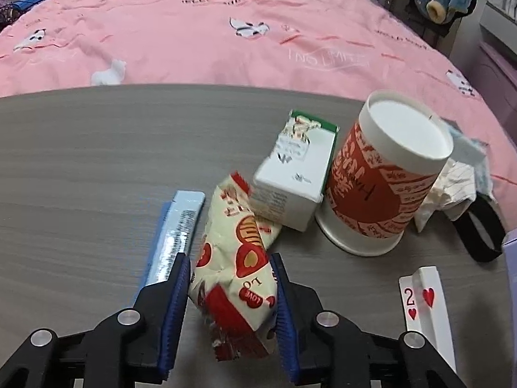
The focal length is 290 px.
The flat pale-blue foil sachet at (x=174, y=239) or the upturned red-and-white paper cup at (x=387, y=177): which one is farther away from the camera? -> The flat pale-blue foil sachet, I'd say.
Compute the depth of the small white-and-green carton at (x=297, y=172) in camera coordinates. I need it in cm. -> Maybe 16.1 cm.
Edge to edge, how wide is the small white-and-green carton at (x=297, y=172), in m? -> Probably around 0.036 m.
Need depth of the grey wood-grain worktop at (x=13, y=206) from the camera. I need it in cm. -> It's roughly 18.0 cm from the lens.
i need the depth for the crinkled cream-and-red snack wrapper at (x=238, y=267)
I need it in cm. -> I'd estimate 10.2 cm.
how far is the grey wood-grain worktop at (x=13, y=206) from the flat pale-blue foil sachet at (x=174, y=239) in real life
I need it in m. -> Estimated: 0.135 m.
